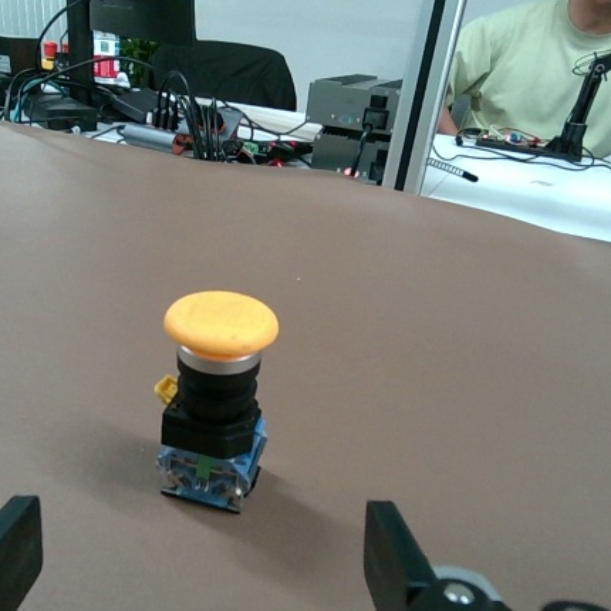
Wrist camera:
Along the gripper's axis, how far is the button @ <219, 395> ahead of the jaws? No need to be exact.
2 cm
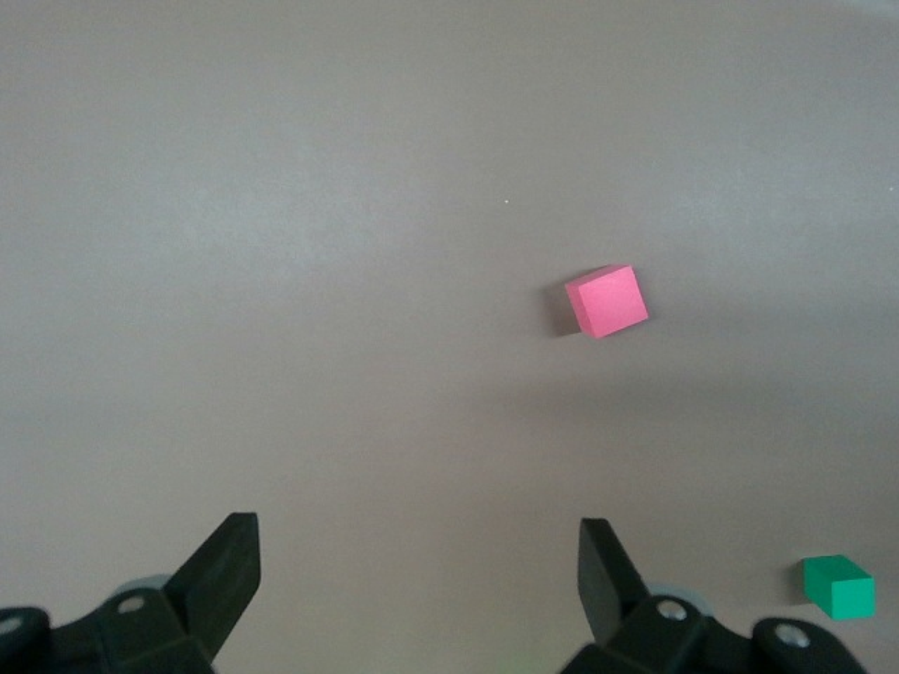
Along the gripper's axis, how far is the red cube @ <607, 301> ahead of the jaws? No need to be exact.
41 cm
